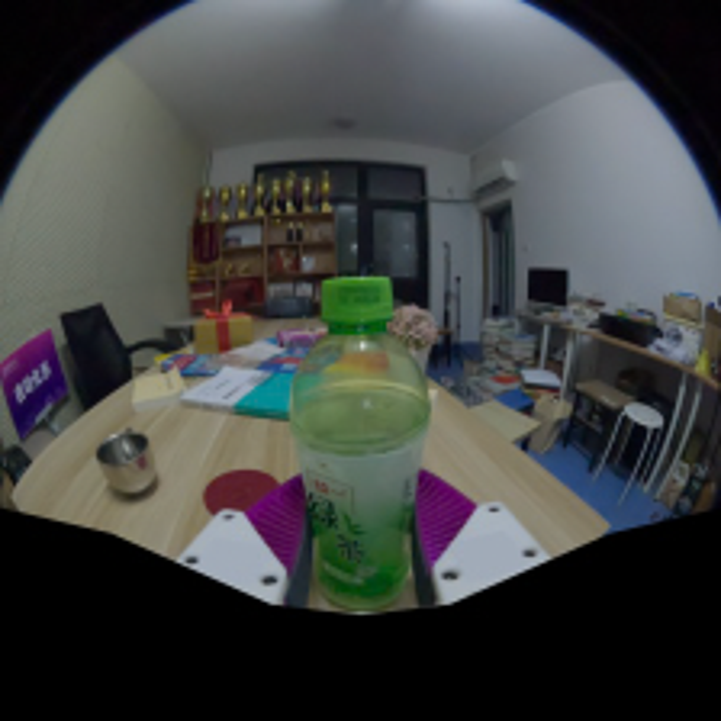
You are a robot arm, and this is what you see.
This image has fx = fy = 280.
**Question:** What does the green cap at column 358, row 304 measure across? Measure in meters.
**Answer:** 0.024 meters

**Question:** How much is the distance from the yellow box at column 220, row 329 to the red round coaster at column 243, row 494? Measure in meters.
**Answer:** 0.682 meters

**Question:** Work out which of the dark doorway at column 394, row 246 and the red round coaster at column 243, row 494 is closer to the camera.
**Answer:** the red round coaster

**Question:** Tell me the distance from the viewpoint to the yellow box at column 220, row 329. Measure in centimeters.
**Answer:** 80.4 centimeters

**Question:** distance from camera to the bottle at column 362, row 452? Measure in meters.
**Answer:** 0.087 meters

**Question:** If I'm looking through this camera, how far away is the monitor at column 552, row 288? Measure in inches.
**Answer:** 80.0 inches

